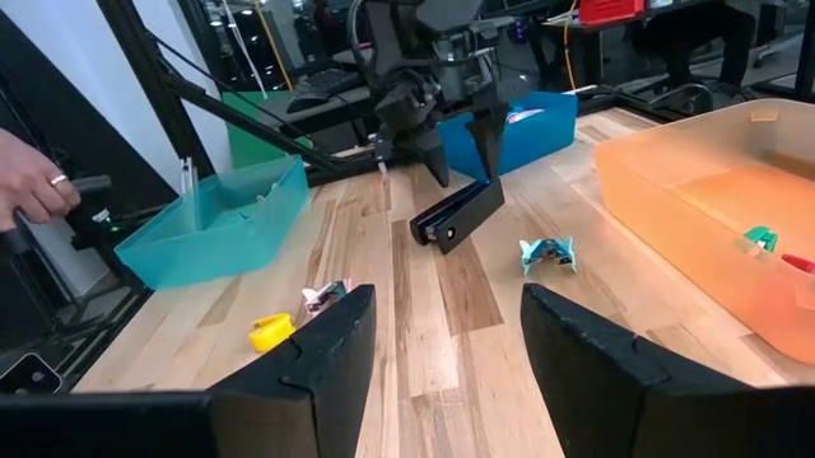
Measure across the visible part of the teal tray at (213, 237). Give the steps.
Real size ~ 25.2 cm
Edges: (117, 253), (304, 204)
Size in pixels = sqrt((304 - 117)**2 + (253 - 204)**2) = 193 px
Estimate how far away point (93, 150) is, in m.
2.71
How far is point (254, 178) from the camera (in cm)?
71.6
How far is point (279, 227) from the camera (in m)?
0.56
